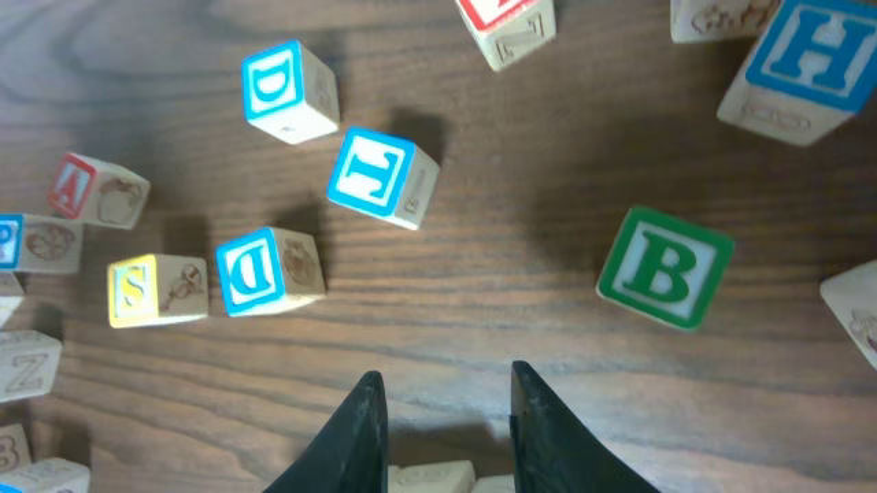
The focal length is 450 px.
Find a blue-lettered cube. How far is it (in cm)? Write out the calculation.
Location: (291, 86)
Endpoints: (284, 45), (295, 143)
Size in pixels = √((295 - 284)² + (143 - 45)²) = 99 px
Physical size ≈ 4.3 cm
Distance = focal length · physical size / size in pixels = 450 · 4.3 / 99 = 19.5 cm
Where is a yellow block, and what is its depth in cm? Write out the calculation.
Location: (132, 274)
Endpoints: (131, 260), (134, 325)
Size in pixels = √((134 - 131)² + (325 - 260)²) = 65 px
Physical size ≈ 3.0 cm
Distance = focal length · physical size / size in pixels = 450 · 3.0 / 65 = 20.8 cm
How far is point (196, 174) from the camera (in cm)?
23.7
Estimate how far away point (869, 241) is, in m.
0.14
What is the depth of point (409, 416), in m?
0.18
